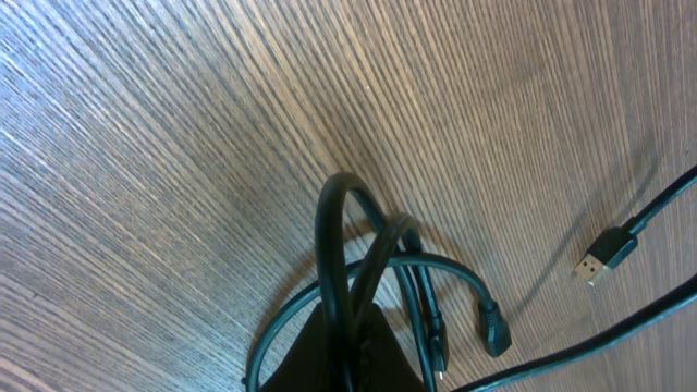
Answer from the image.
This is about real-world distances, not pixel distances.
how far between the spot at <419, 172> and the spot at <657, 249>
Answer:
Around 18.3 centimetres.
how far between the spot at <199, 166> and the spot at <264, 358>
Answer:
Around 9.1 centimetres.
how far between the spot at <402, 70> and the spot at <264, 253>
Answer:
Around 8.4 centimetres.
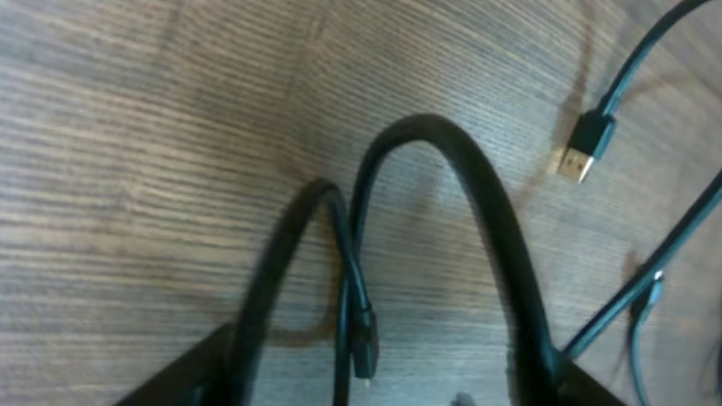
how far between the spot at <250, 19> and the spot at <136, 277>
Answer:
Around 7.9 centimetres.
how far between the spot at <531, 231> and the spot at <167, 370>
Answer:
Around 18.7 centimetres.
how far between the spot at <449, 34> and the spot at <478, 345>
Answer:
Around 14.3 centimetres.
